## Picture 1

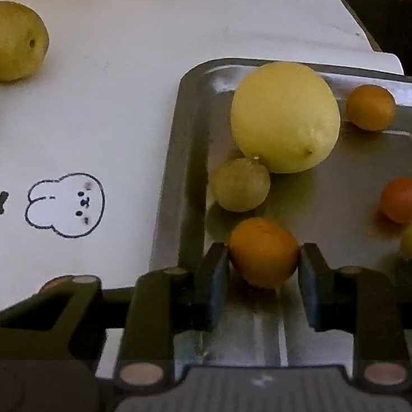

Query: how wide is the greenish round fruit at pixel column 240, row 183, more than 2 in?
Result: Nope.
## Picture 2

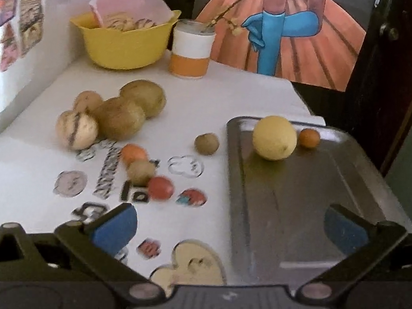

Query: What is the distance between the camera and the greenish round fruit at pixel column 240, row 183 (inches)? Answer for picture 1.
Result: Depth: 7 in.
